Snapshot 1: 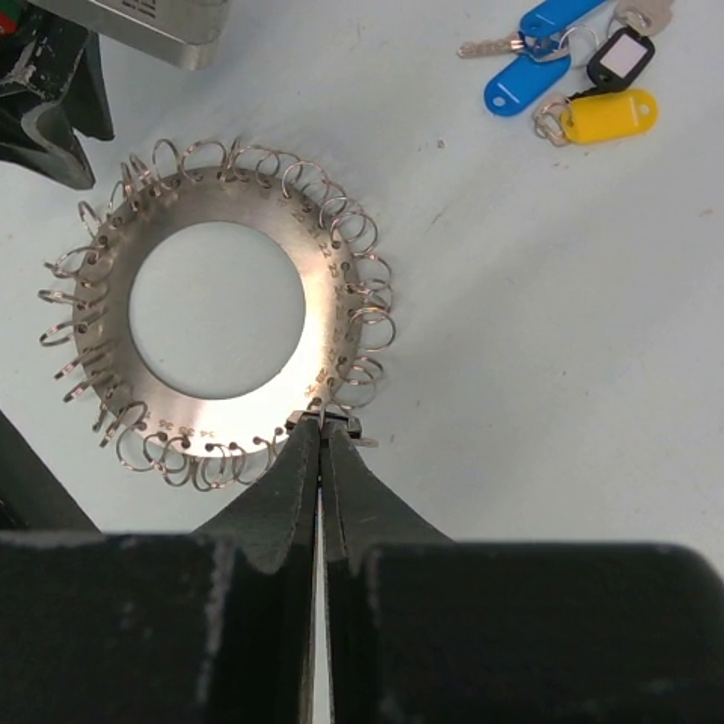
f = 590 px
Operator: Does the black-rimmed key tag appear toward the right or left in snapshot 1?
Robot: right
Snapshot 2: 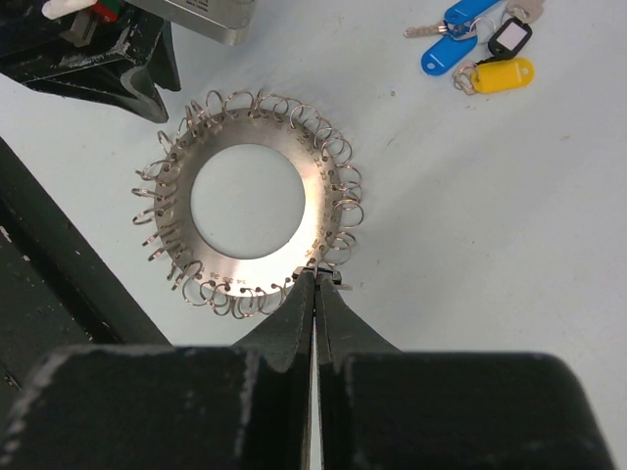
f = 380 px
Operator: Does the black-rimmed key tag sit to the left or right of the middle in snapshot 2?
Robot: right
